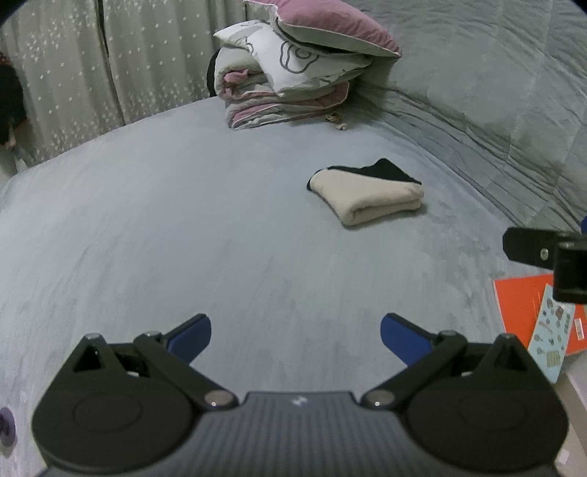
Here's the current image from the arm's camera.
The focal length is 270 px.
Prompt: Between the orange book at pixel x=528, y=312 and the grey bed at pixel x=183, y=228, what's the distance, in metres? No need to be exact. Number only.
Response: 0.68

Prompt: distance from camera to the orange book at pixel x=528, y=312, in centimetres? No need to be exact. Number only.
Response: 33

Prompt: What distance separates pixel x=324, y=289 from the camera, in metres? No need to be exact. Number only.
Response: 0.42

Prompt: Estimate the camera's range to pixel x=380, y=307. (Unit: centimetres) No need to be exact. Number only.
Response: 39

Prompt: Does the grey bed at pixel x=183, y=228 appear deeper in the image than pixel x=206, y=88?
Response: No.

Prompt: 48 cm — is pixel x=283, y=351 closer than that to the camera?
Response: Yes.

